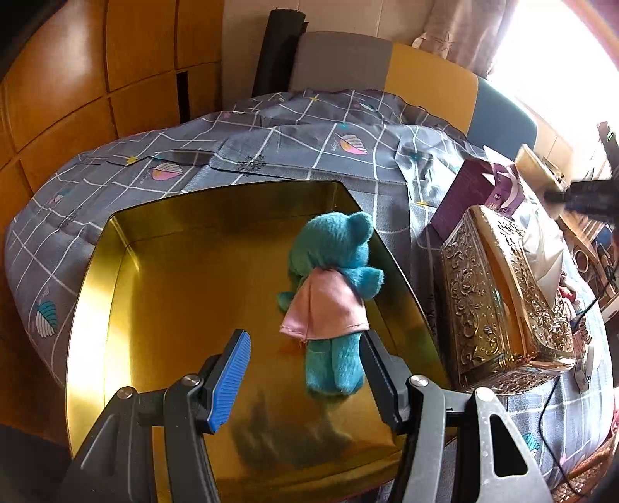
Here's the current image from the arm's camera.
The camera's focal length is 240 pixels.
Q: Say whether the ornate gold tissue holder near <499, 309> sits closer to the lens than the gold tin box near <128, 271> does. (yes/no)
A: yes
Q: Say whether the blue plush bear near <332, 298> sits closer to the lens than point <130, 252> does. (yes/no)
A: yes
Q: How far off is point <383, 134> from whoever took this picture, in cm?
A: That's 45.6 cm.
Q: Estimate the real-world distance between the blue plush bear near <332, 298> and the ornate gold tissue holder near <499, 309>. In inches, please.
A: About 5.1 in.
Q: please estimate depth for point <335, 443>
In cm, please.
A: About 14.4 cm from the camera.
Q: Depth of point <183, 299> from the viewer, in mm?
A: The camera is 208 mm from point <183, 299>.
